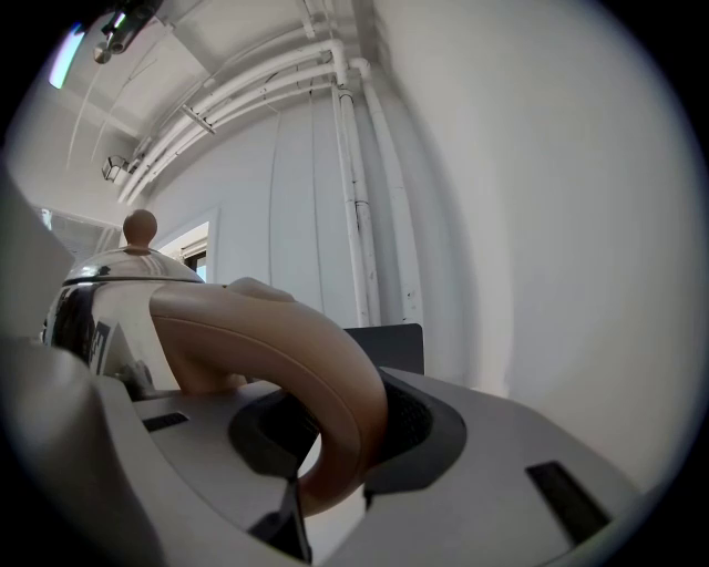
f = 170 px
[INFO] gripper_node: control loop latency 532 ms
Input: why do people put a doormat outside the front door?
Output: So people can wipe dirt off their shoes before going inside.
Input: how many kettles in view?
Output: There is one kettle.
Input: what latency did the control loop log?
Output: 532 ms
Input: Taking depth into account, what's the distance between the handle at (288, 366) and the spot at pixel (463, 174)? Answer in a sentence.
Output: That's roughly 83.4 centimeters.
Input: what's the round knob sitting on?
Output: It's on top of the shiny metal lid of the kettle.
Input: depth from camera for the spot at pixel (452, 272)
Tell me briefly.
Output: Approximately 74.2 centimeters.
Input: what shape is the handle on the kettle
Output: It's a thick curved loop that arcs out and down.
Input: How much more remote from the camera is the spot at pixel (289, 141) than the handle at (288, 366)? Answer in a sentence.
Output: Depth difference is 86.8 centimeters.
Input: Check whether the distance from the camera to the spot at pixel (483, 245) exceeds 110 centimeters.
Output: No.
